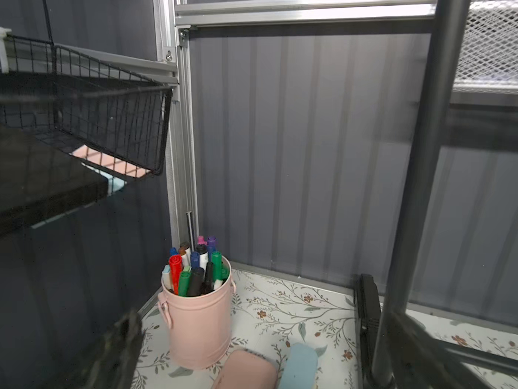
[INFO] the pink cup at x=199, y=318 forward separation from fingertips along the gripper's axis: 141 millimeters
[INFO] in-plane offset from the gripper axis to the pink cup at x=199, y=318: 76 millimeters to the left; 197 millimeters down
